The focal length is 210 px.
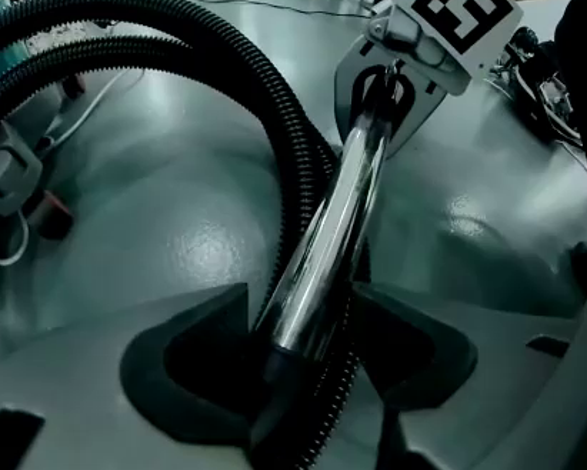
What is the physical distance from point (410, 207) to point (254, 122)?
0.742ft

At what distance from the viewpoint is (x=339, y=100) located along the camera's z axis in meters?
0.18

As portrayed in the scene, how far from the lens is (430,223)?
0.736 feet

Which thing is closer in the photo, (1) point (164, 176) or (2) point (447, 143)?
(1) point (164, 176)

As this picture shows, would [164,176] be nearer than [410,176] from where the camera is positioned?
Yes

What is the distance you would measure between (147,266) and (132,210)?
2.57 inches

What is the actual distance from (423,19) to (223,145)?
0.781 feet

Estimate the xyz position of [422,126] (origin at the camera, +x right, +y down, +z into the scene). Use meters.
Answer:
(0.219, -0.172, 0.298)

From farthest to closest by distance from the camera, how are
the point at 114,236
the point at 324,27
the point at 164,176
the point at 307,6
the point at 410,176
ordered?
the point at 307,6 > the point at 324,27 > the point at 410,176 > the point at 164,176 > the point at 114,236

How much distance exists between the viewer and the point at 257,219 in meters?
0.21

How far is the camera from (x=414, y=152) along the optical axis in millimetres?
268

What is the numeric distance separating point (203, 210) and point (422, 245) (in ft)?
0.74

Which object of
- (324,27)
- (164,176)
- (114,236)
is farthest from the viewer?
(324,27)

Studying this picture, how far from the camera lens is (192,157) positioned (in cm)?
22.7

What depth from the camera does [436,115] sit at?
1.050 ft

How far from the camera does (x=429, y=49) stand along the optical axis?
4.41 inches

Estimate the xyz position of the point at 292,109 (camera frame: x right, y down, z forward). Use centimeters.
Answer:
(-0.1, -8.3, 12.8)

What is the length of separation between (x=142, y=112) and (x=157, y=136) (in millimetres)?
76

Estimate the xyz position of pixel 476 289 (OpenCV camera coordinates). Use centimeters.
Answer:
(19.4, 6.9, 19.8)

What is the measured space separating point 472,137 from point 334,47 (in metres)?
0.39

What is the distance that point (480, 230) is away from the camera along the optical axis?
0.740 feet

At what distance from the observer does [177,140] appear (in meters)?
0.23

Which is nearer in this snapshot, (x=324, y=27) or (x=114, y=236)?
(x=114, y=236)
